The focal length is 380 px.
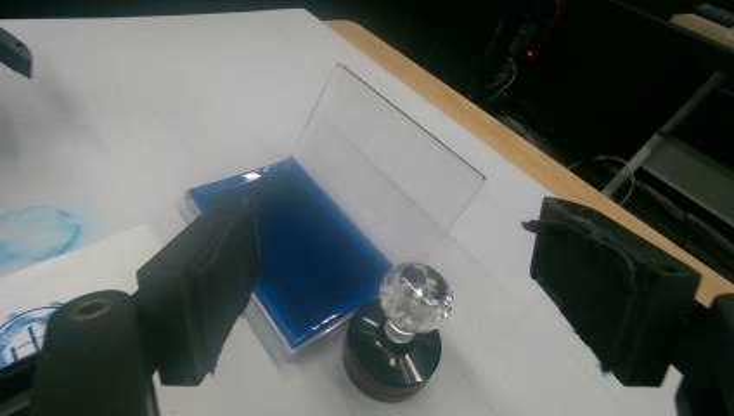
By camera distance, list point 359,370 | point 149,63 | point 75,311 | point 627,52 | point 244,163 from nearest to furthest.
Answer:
point 75,311
point 359,370
point 244,163
point 149,63
point 627,52

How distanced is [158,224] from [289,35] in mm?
351

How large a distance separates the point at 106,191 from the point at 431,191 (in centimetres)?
22.3

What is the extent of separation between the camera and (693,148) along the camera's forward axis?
1316mm

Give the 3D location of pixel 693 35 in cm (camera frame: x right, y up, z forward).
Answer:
(72.8, 38.3, 83.3)

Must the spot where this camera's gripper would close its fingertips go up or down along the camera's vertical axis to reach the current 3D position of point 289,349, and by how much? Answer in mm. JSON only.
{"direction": "down", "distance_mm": 69}

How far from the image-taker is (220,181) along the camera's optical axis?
26.8 centimetres

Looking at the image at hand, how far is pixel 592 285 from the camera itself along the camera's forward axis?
7.6 centimetres

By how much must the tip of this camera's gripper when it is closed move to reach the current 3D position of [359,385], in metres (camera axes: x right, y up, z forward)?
(-0.013, -0.089, 0.090)

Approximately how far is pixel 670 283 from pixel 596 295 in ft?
0.048

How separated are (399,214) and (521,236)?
0.126 m

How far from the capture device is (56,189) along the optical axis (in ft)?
0.822

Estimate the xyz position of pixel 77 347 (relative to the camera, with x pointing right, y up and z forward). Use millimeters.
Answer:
(-40, -19, 52)

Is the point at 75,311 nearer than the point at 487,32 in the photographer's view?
Yes

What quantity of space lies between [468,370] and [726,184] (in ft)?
5.264

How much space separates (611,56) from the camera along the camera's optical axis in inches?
57.84

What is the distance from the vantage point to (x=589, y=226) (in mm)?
79

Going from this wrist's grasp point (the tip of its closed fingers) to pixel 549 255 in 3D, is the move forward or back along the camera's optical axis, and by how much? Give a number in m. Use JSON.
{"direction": "back", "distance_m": 0.023}

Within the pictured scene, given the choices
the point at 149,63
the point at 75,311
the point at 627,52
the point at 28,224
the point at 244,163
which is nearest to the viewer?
the point at 75,311

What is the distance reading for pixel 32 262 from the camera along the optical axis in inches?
8.40

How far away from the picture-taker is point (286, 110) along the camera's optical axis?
379 millimetres

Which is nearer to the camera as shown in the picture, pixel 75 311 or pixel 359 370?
pixel 75 311

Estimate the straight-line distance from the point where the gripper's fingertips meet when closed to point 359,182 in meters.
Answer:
0.181

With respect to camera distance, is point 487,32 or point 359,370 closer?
point 359,370

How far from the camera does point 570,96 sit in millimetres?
1666

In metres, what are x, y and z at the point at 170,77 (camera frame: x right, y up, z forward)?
(-0.194, 0.130, 0.372)

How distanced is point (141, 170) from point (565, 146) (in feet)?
6.009
